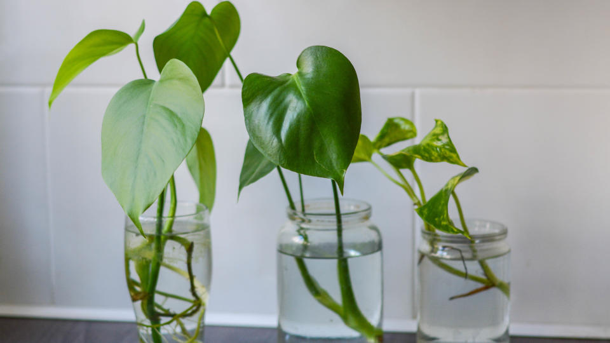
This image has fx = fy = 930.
Please give distance of the jar rim at (475, 232) from the small light green leaf at (150, 136). A rough figure will do.

28 centimetres

The green plant stem at (474, 252) from the leaf stem at (399, 183), distance? A rough figure will do.

7 centimetres

Report the longest visible dimension of the plant cutting in water at (440, 199). A rough figure will do.

14 centimetres

Sanity check: how long is the jar rim at (475, 232) really? A rough figure will do.

6 centimetres

Say the depth of the green plant stem at (474, 252). A rough figure will do.

67 centimetres

What's the camera depth reading for the small light green leaf at (150, 136)? A rough figure will do.

52 centimetres

